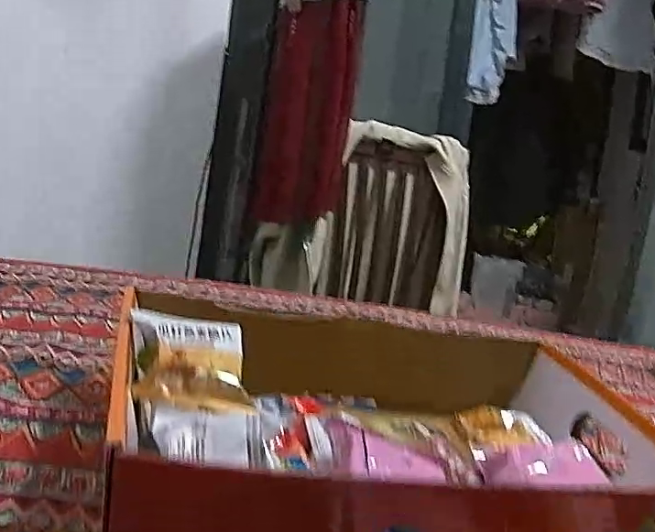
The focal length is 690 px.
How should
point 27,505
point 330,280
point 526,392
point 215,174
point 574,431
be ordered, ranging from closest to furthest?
1. point 27,505
2. point 574,431
3. point 526,392
4. point 330,280
5. point 215,174

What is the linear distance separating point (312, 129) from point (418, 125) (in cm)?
71.0

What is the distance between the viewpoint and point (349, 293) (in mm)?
1837

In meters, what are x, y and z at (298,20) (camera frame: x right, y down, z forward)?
(-0.048, -0.598, 1.603)

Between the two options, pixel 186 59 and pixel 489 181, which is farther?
pixel 489 181

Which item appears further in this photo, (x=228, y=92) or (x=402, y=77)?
(x=402, y=77)

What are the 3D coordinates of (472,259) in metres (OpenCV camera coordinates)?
(0.862, -0.053, 4.015)

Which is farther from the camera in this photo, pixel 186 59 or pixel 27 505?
pixel 186 59

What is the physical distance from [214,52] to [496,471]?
1.813 meters

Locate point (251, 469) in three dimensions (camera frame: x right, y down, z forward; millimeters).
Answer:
(-27, 76, 249)

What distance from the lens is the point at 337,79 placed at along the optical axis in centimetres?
162.7

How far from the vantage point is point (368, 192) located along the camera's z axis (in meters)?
1.808

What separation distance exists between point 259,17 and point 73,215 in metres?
0.801

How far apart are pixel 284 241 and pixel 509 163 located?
2494 millimetres

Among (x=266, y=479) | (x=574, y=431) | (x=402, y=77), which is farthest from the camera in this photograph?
(x=402, y=77)

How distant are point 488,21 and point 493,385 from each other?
2.403 meters

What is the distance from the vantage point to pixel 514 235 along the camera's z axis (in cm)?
402.4

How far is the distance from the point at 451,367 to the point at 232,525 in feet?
0.972

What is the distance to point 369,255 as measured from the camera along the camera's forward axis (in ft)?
6.018

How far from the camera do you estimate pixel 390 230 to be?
6.028 ft

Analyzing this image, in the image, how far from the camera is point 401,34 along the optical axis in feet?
7.208

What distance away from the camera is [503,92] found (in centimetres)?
367.6

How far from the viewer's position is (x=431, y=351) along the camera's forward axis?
1.674 feet
